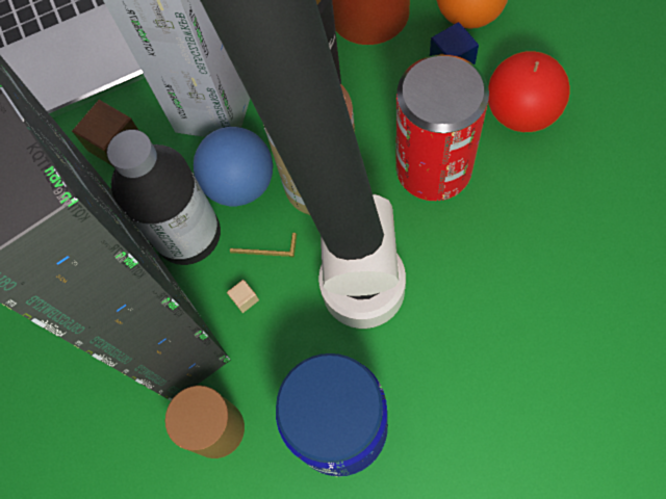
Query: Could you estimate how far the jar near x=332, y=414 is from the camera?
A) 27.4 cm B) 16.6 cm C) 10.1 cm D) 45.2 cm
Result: D
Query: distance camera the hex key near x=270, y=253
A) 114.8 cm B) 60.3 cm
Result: B
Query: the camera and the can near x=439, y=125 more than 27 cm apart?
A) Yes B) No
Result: A
